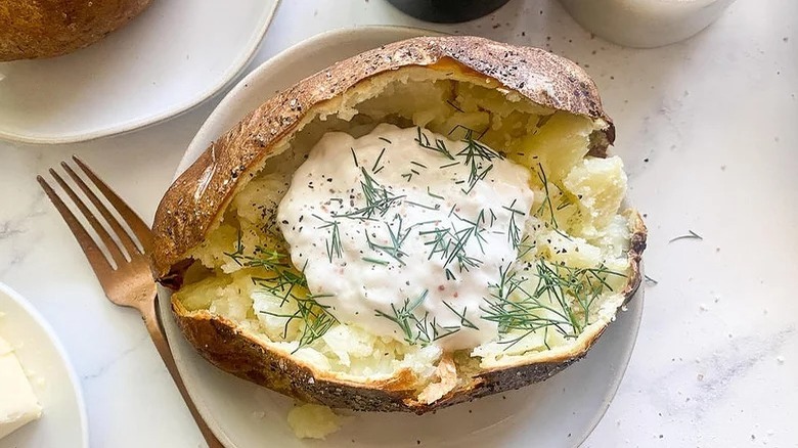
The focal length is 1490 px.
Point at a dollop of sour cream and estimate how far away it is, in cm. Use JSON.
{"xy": [406, 232], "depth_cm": 47.0}
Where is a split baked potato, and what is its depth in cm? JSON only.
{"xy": [402, 340], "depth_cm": 47.4}
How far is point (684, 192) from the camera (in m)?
0.549
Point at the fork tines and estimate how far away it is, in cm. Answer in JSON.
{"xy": [112, 225], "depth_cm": 53.7}
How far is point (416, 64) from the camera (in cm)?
46.1
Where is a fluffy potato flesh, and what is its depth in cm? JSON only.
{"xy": [547, 256], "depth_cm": 48.6}
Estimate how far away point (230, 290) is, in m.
0.486
